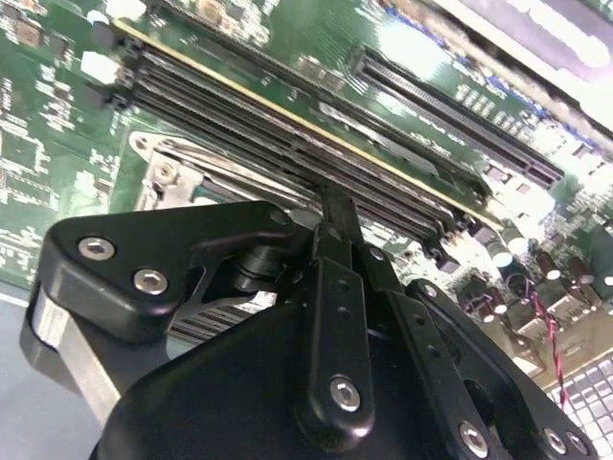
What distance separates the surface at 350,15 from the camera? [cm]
12.3
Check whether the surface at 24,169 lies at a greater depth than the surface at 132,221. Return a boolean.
True
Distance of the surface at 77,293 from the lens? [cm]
6.6
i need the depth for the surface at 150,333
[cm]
6.9
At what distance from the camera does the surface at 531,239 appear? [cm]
17.3
